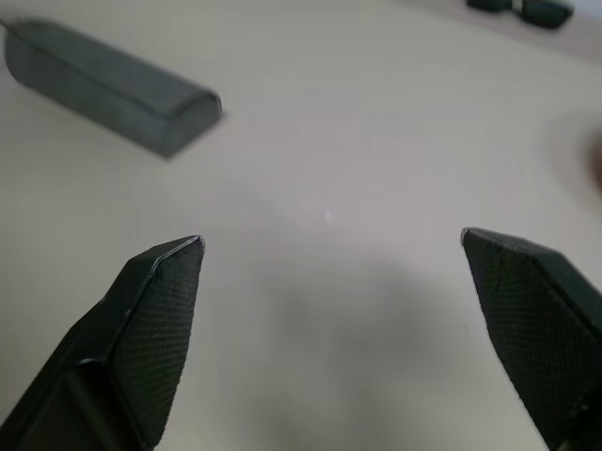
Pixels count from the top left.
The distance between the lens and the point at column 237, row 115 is 290 millimeters.
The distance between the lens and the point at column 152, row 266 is 72 millimeters.
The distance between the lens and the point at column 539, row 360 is 69 millimeters.
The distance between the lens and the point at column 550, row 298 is 66 millimeters.
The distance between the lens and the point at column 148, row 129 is 249 millimeters.
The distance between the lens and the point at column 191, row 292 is 93 millimeters.
